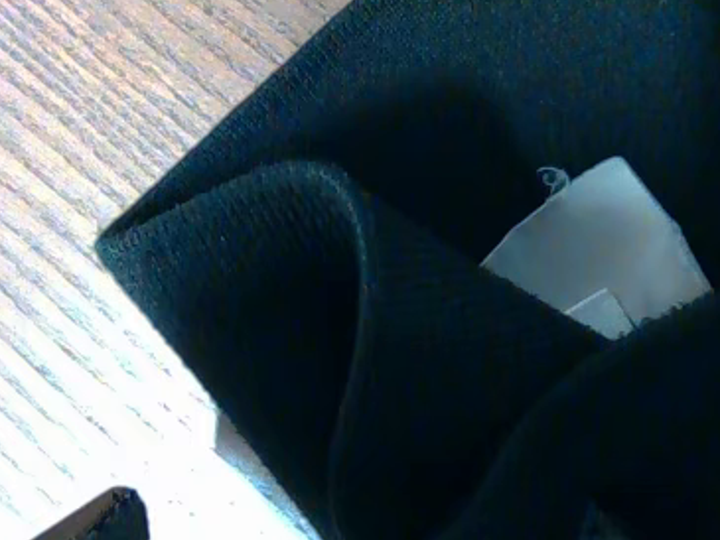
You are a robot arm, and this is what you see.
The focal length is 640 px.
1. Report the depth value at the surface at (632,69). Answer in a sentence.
That's 8.7 cm.
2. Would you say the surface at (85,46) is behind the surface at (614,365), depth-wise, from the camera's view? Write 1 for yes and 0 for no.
1
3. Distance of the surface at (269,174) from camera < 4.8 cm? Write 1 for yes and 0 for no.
0
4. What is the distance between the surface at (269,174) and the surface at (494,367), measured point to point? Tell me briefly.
Estimated: 4.0 cm.
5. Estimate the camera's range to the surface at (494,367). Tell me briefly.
8.8 cm from the camera.
